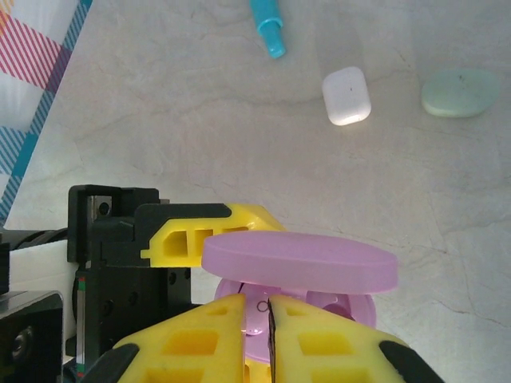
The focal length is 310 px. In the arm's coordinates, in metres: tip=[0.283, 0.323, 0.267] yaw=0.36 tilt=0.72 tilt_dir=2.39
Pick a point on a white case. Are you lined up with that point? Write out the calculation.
White case: pixel (347, 96)
Spot straight below the gripper: (344, 264)
Offset right in the image ≈ 0.015 m
Offset up in the image ≈ 0.172 m
Image right, in the arm's axes = (cos(yaw), sin(yaw)) = (cos(0.36), sin(0.36)) = (0.936, 0.352)
Image up, in the arm's axes = (-sin(yaw), cos(yaw)) = (-0.352, 0.936)
Move = offset right × image right + offset up × image up = 0.015 × (0.936, 0.352) + 0.172 × (-0.352, 0.936) = (-0.047, 0.166) m
Goal = tip + move = (0.283, 0.323) + (-0.047, 0.166) = (0.236, 0.489) m
Distance to move = √((-0.047)² + 0.166²) = 0.173 m
Lined up (within 0.02 m)? 0.173 ≥ 0.02, so no
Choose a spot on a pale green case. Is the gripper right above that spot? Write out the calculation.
Pale green case: pixel (459, 93)
Spot straight below the gripper: (344, 264)
Offset right in the image ≈ 0.112 m
Offset up in the image ≈ 0.152 m
Image right, in the arm's axes = (cos(yaw), sin(yaw)) = (cos(0.36), sin(0.36)) = (0.936, 0.352)
Image up, in the arm's axes = (-sin(yaw), cos(yaw)) = (-0.352, 0.936)
Move = offset right × image right + offset up × image up = 0.112 × (0.936, 0.352) + 0.152 × (-0.352, 0.936) = (0.051, 0.182) m
Goal = tip + move = (0.283, 0.323) + (0.051, 0.182) = (0.334, 0.505) m
Distance to move = √(0.051² + 0.182²) = 0.189 m
Lined up (within 0.02 m)? 0.189 ≥ 0.02, so no
